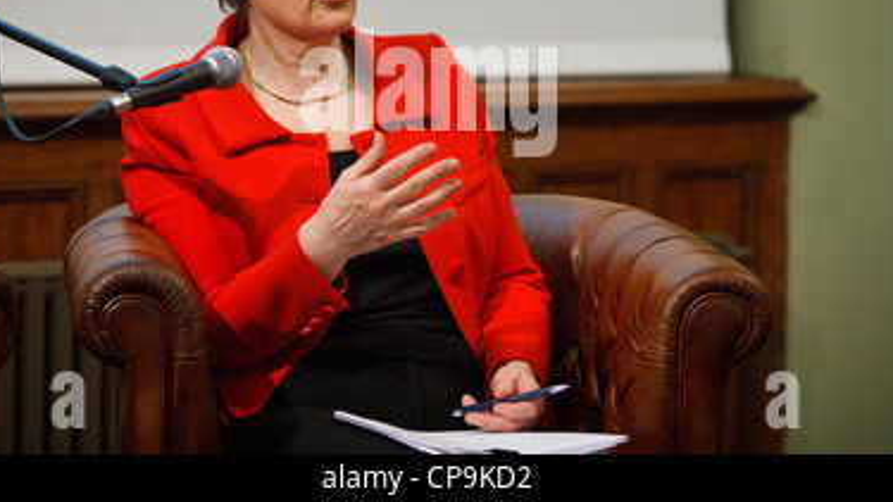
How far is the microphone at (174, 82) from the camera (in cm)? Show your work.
Opposite edges: (85, 119), (235, 50)
Real span across the line of sight: about 16.2 cm
Span in pixels = sqrt((235 - 85)^2 + (119 - 50)^2) = 165 px
Focal length: about 4480 px
Distance from the camera = focal length * real span / span in pixels = 4480 * 16.2 / 165 = 439.9 cm
